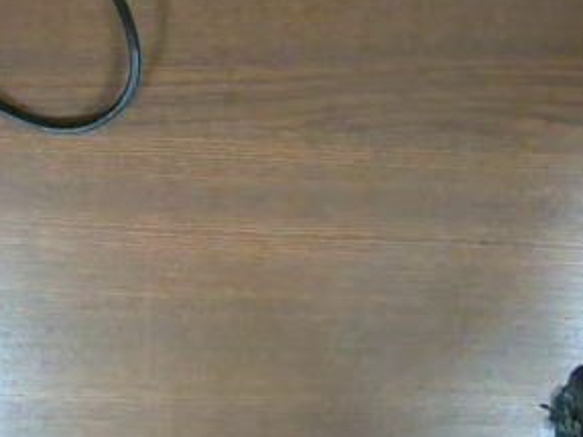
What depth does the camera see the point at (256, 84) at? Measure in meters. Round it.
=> Looks like 0.35 m.
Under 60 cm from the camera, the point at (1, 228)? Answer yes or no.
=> yes
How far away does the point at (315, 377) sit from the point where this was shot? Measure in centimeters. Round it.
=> Maybe 41 cm.
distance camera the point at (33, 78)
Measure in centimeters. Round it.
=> About 35 cm.
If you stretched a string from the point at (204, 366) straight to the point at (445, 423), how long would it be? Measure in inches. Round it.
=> Looks like 6 in.
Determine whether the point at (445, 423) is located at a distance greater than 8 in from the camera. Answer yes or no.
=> yes
